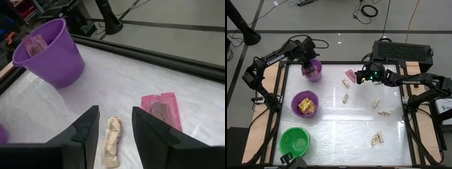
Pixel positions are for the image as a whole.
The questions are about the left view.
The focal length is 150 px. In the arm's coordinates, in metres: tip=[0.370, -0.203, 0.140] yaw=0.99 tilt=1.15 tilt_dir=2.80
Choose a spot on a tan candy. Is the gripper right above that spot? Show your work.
Tan candy: at (112, 140)
Spot straight below the gripper: (160, 161)
Offset right in the image ~ -0.061 m
Offset up in the image ~ 0.034 m
Image right, in the arm's axes = (cos(yaw), sin(yaw)) = (cos(0.99), sin(0.99)) = (0.549, 0.836)
Image up, in the arm's axes = (-sin(yaw), cos(yaw)) = (-0.836, 0.549)
Move = offset right * image right + offset up * image up = -0.061 * (0.549, 0.836) + 0.034 * (-0.836, 0.549) = (-0.062, -0.032) m
New position = tip + move = (0.370, -0.203) + (-0.062, -0.032) = (0.308, -0.235) m
Length of the move = sqrt((-0.062)**2 + (-0.032)**2) = 0.070 m
Lined up (within 0.02 m)? 0.070 >= 0.02, so no
